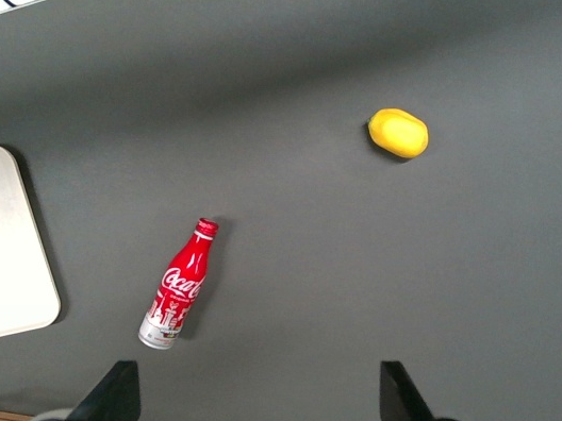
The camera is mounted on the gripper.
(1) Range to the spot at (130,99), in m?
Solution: The spot at (130,99) sits about 0.560 m away.
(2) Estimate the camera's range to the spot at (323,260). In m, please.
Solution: It's roughly 0.588 m from the lens.
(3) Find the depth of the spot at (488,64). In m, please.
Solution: It's roughly 0.563 m from the lens.
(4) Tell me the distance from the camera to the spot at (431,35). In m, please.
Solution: Approximately 0.558 m.
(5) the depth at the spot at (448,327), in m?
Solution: It's about 0.601 m away.
